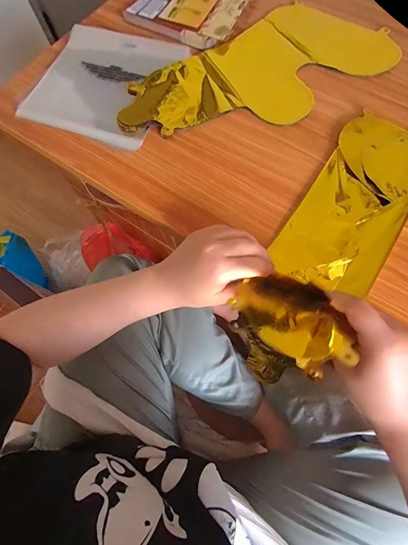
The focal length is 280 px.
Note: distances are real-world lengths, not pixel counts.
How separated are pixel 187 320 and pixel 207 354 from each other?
0.067 m

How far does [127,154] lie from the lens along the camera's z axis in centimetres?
39.7

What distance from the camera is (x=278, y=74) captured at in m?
0.428

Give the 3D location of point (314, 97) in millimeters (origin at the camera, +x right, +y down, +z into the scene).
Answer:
(162, -258, 413)

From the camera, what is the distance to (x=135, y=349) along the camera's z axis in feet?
1.619

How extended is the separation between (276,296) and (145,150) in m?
0.280

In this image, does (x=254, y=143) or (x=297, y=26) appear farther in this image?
(x=297, y=26)

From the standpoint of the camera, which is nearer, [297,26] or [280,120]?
[280,120]

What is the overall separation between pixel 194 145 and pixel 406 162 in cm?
28.0

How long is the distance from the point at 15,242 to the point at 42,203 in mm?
950

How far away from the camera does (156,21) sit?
0.479 metres

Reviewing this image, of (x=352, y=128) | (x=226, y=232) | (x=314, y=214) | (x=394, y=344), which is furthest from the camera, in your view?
(x=352, y=128)

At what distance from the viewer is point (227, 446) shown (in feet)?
1.696

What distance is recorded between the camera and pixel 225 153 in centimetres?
39.4

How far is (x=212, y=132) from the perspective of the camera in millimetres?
405

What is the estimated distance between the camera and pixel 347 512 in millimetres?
373

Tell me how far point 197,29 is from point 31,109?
0.962 feet

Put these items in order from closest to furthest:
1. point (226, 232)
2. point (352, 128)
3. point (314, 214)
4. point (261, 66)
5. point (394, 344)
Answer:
point (394, 344) → point (226, 232) → point (314, 214) → point (352, 128) → point (261, 66)

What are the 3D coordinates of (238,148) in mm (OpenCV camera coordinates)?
(49, -174, 395)

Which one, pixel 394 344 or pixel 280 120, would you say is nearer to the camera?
pixel 394 344

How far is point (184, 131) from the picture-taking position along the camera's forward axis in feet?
1.327

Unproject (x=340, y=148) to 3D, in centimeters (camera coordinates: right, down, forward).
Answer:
(18.5, -16.8, 37.8)

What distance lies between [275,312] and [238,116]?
0.300m
